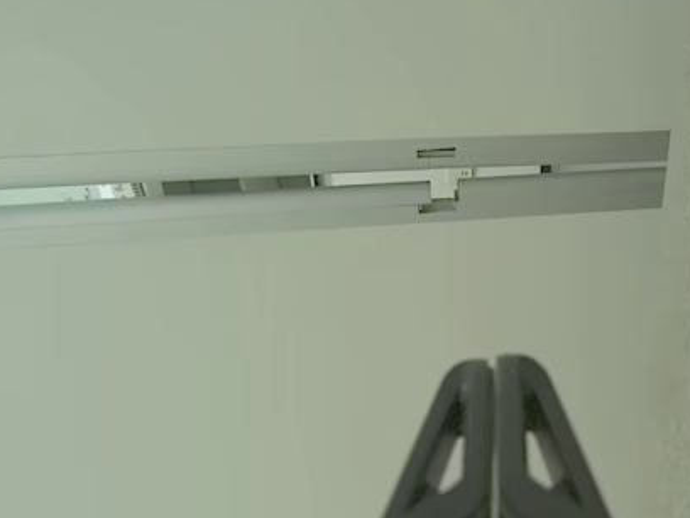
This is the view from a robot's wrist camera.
(1) Estimate the distance between the camera and pixel (219, 488).
Options: 4595 mm | 441 mm | 963 mm | 2104 mm
Solution: 963 mm
(2) Find the distance between pixel (32, 261) and the camera.
Options: 1820 mm | 846 mm
Solution: 846 mm
(3) how far away is pixel (32, 261) from pixel (564, 347)
Options: 344 mm | 806 mm | 526 mm
Solution: 526 mm
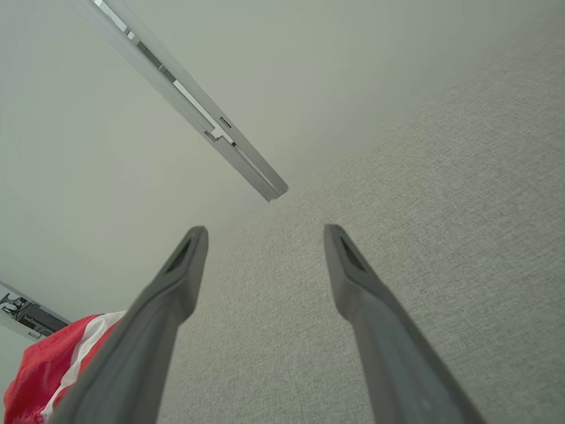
(4) Estimate the distance between the camera and pixel (442, 175).
Options: 414 mm | 280 mm
Solution: 280 mm
(5) Find the distance between pixel (293, 32) and the camera.
Options: 617 mm | 313 mm
Solution: 617 mm
(6) how far away is pixel (363, 72) from pixel (456, 107)
Options: 947 mm | 598 mm | 239 mm | 378 mm
Solution: 378 mm
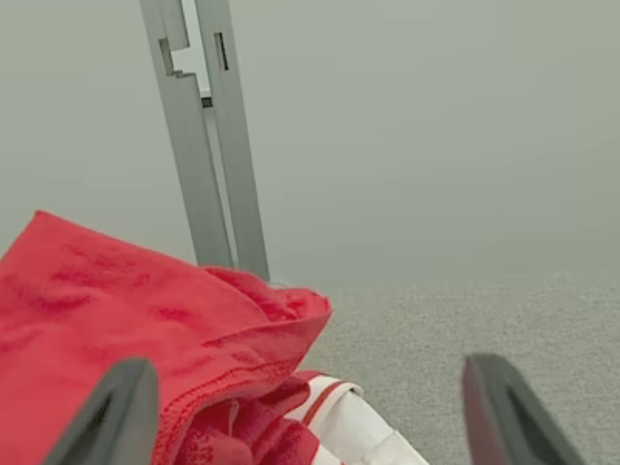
(7) Estimate the distance between the camera and pixel (272, 213).
Options: 395 mm | 197 mm | 795 mm
Solution: 795 mm
(8) Find the distance between pixel (92, 33) and the camera.
Options: 5970 mm | 1493 mm | 2985 mm | 746 mm
Solution: 746 mm
(9) how far away is pixel (377, 110) from pixel (92, 33)
Options: 1311 mm | 2832 mm | 607 mm | 281 mm
Solution: 281 mm
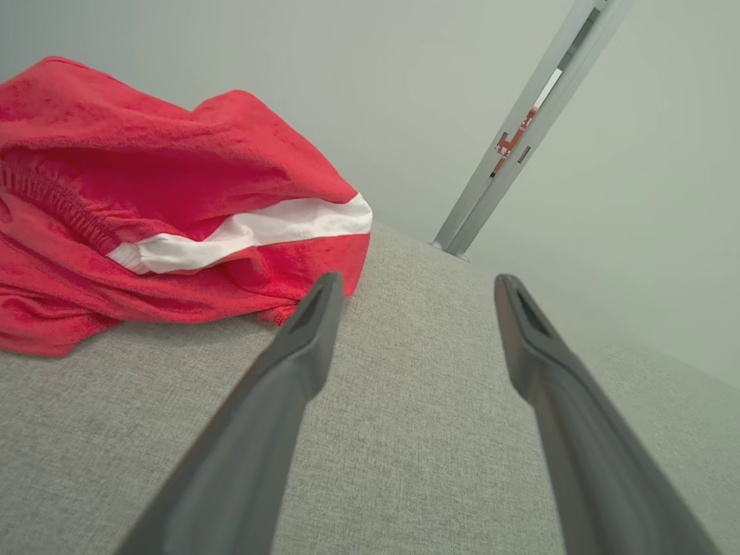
(10) Estimate the distance between the camera and pixel (314, 418).
Options: 228 mm | 105 mm
Solution: 228 mm
(11) Find the distance between pixel (207, 129) and the camera.
Options: 46 mm | 96 mm | 197 mm
Solution: 197 mm
(12) how far away is pixel (380, 331) from pixel (319, 136)
Options: 254 mm | 512 mm
Solution: 512 mm
